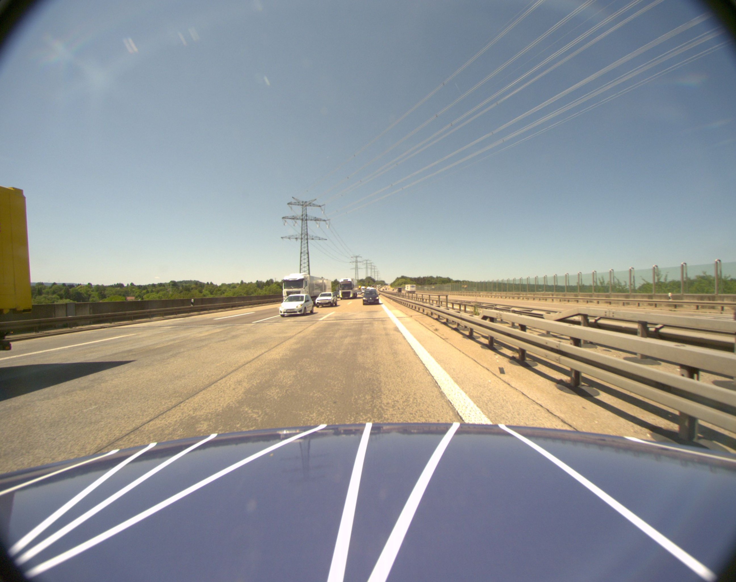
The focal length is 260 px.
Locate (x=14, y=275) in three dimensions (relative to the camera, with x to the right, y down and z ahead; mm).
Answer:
(-7675, -402, 5597)

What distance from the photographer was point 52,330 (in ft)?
42.8

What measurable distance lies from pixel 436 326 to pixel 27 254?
11.7m

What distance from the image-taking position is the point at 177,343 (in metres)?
9.13

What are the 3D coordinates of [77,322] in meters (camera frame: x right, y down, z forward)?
(-14.84, 1.45, 13.13)

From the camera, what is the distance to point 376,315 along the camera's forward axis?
54.8 ft

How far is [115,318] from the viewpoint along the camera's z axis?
15.1 meters

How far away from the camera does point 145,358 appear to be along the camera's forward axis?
723cm

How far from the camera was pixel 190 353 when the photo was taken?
7.51 metres

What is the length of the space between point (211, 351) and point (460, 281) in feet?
236

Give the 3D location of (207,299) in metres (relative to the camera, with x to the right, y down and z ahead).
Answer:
(-15.95, 0.61, 25.43)

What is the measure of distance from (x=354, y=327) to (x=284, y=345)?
12.6ft

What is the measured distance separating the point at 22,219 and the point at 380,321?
37.8ft

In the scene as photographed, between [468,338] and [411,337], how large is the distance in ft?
6.04

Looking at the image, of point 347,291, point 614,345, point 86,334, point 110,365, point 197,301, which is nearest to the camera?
point 110,365

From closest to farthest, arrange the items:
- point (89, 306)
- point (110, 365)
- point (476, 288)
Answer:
point (110, 365)
point (89, 306)
point (476, 288)

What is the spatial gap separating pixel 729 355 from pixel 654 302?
81.5 ft

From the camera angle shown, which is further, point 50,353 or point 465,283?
point 465,283

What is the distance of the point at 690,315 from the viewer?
16269 millimetres

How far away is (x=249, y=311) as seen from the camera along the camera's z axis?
25.7 meters

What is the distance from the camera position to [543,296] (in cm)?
3502

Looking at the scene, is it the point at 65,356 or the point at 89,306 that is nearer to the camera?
the point at 65,356

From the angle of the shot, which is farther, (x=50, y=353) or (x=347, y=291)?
(x=347, y=291)
